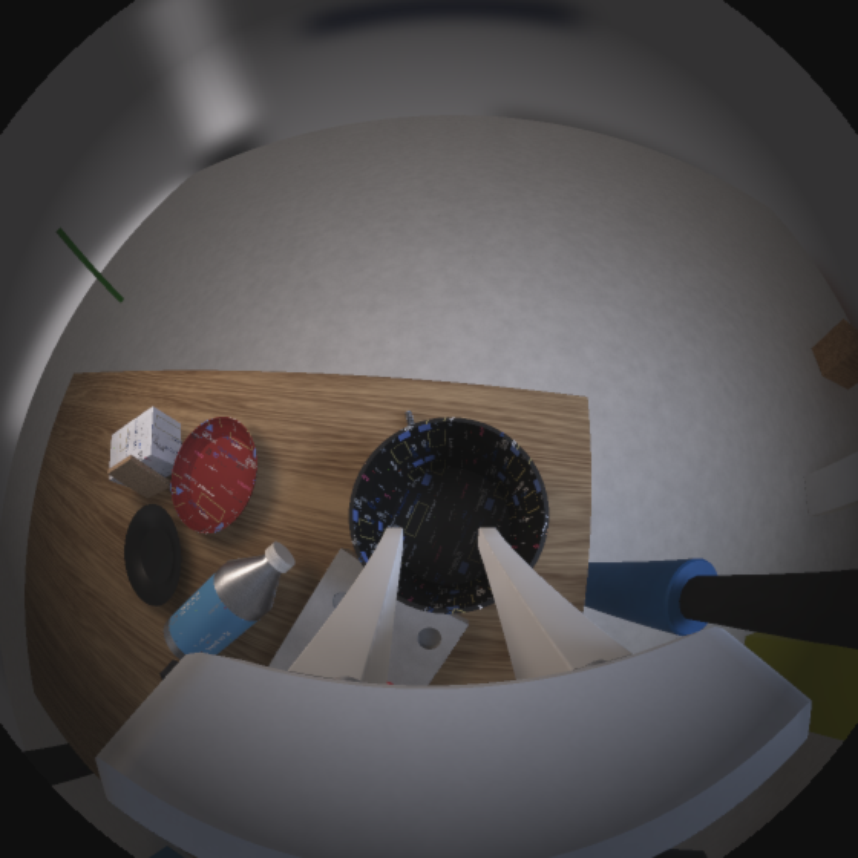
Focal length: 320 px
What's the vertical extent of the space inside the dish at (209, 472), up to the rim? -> 2 cm
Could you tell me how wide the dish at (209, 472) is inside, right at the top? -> 15 cm
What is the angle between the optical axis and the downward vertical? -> 23 deg
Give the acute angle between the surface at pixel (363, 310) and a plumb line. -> 90 deg
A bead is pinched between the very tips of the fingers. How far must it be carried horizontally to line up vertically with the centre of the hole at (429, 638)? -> 9 cm
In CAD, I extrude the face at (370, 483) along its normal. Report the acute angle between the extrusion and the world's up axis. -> 89 deg
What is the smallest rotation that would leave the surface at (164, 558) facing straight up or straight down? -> 2 deg
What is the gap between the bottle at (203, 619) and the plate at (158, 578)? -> 3 cm
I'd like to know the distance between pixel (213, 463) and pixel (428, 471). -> 28 cm
